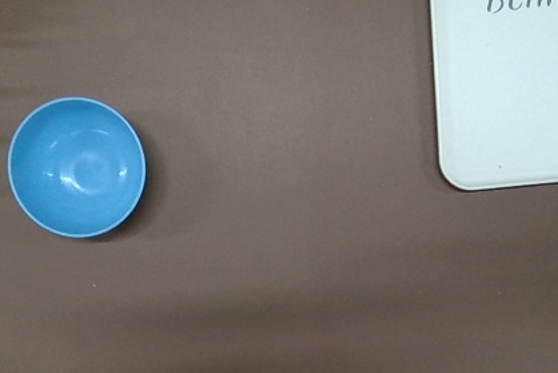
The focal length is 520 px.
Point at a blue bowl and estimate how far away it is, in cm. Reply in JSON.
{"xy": [76, 162], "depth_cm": 53.7}
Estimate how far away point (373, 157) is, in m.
0.544
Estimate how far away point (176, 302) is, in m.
0.563
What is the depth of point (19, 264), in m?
0.561
